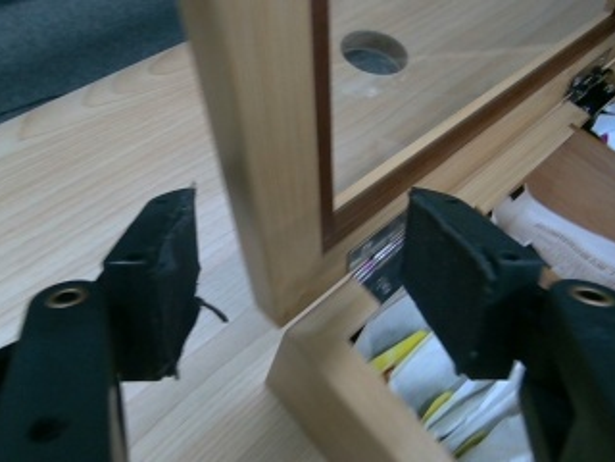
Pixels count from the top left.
Note to self: check how much farther the spot at pixel 33,222 is from the camera than the spot at pixel 321,76. (in inches) A rough figure will do. -> 5 in
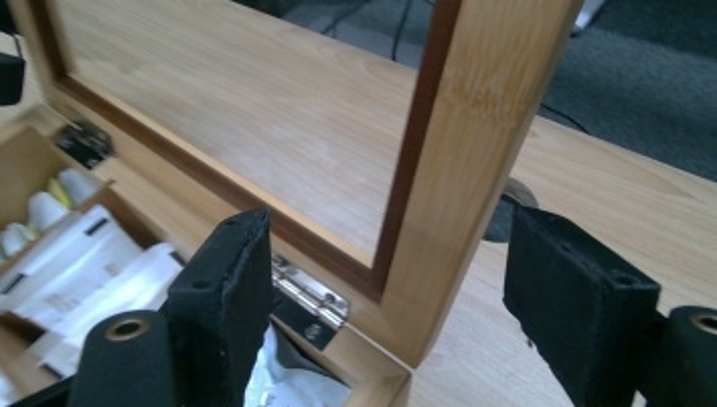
Note to self: check how much farther the spot at pixel 709,110 is from the camera than the spot at pixel 292,156. (in inches) A rough figure will do. -> 36 in
